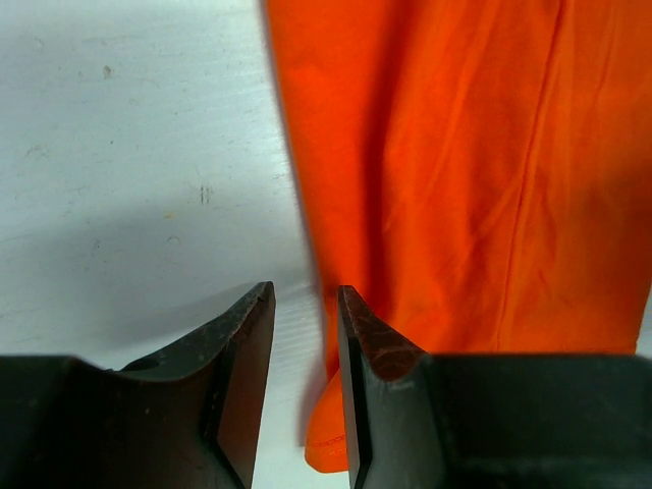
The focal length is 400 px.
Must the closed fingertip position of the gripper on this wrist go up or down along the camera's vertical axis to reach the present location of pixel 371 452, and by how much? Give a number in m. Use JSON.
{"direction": "down", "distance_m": 0.017}

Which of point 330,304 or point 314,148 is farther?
point 330,304

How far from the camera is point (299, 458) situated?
0.217 m

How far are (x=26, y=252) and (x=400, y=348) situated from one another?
0.122 meters

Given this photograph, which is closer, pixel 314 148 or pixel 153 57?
pixel 153 57

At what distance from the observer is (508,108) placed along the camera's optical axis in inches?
5.75

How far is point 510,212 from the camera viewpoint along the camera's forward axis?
0.169m

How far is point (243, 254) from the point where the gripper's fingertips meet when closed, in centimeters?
2.7

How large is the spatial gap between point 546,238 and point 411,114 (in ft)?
0.330

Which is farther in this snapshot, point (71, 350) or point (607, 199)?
point (607, 199)

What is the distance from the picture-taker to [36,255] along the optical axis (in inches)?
5.10

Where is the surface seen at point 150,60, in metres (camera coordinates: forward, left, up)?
(0.115, 0.049, 0.055)

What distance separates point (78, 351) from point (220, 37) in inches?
4.85

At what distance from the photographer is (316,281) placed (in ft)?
0.551

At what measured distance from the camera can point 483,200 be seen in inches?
6.43

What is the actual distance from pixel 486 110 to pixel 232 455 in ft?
0.448

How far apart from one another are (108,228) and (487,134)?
0.139m

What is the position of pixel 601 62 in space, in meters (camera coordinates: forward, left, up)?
(0.155, -0.111, 0.073)

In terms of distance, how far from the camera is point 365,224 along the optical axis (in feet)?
0.516

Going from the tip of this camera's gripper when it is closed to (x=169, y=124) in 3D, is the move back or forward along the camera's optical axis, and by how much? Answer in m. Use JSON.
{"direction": "back", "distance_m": 0.025}

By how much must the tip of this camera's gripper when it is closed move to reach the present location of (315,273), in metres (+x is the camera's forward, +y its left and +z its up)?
(0.016, -0.004, 0.006)

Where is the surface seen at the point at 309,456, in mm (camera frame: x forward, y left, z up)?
(201, 5, -105)

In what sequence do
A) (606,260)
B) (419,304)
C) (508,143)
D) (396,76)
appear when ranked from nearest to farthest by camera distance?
(396,76) → (508,143) → (419,304) → (606,260)

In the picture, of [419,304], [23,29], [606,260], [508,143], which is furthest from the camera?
[606,260]

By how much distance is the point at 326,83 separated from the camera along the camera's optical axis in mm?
129

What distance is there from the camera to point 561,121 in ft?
0.524

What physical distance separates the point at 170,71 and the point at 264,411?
0.152 meters
